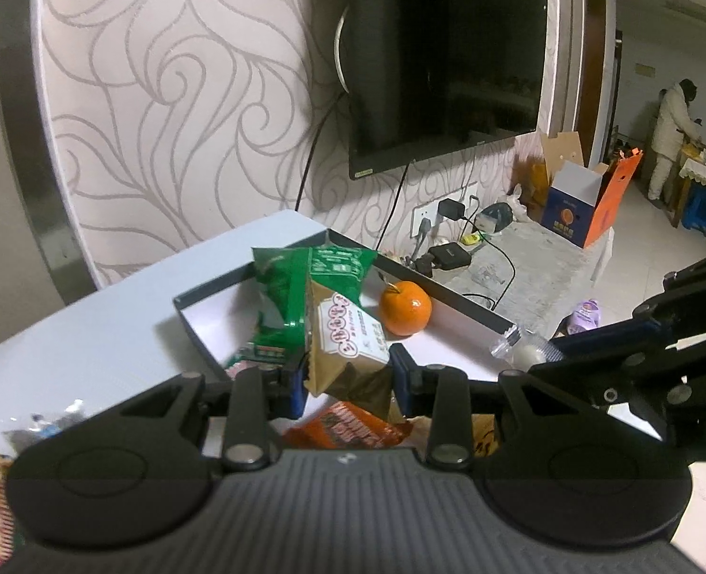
The camera sees point [393, 87] at a depth of 55cm.
Out of point [131, 385] and point [169, 123], closest to the camera is point [131, 385].
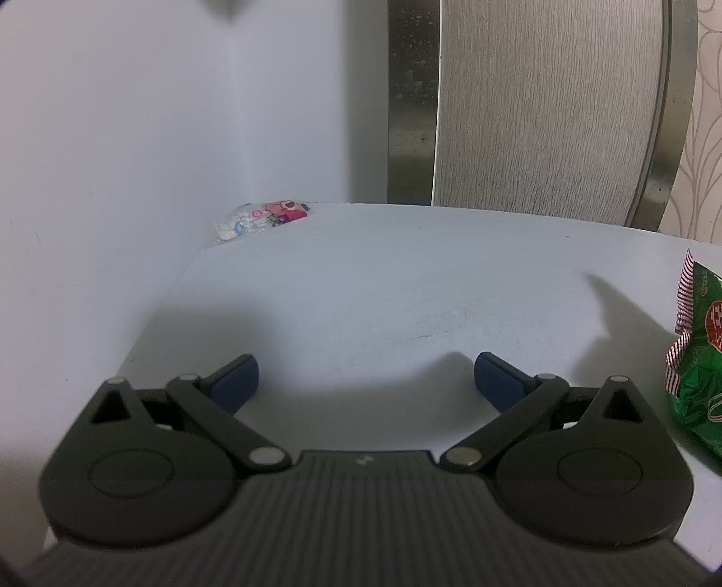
The camera sees point [238, 223] at a depth of 27cm.
Out of point [507, 89] and point [503, 363], closest to the camera is point [503, 363].
